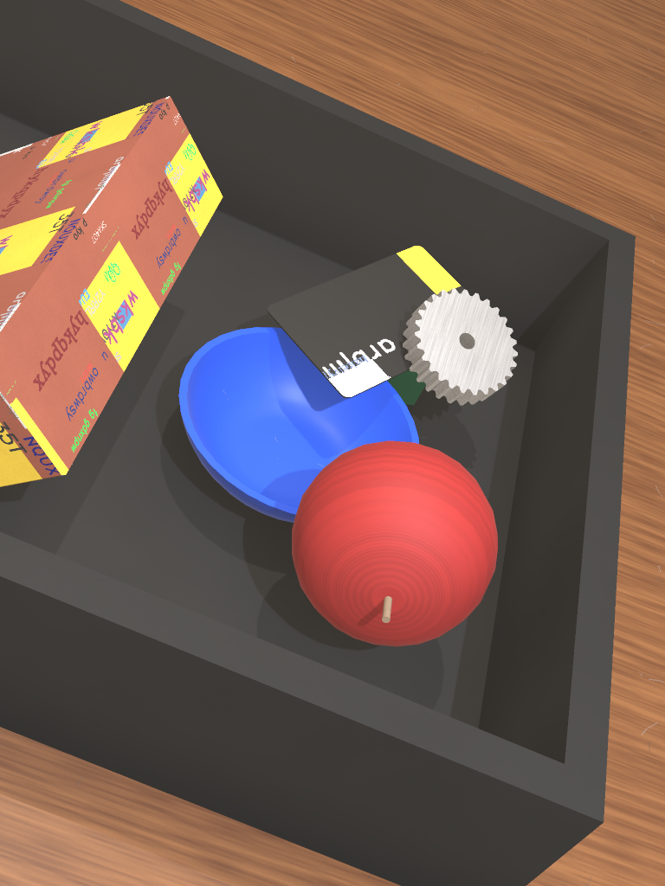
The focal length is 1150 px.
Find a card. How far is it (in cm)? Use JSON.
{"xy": [363, 318], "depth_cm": 47.1}
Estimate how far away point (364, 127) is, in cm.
50.7
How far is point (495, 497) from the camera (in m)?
0.488
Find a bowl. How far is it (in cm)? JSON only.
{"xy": [276, 418], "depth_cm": 46.8}
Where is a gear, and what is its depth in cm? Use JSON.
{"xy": [460, 347], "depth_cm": 45.9}
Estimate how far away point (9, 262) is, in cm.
36.7
